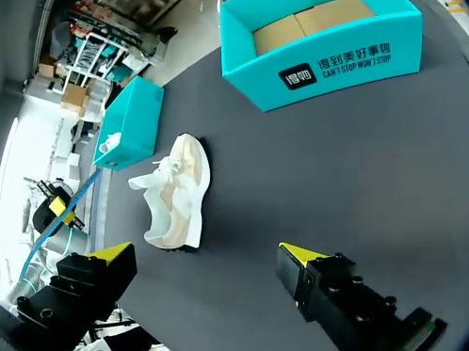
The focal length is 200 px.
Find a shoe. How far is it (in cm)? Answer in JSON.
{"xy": [176, 186], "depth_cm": 42.2}
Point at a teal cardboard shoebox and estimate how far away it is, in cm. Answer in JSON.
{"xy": [293, 23], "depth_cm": 36.7}
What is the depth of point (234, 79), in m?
0.307
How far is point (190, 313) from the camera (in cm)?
41.6
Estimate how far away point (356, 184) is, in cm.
24.6
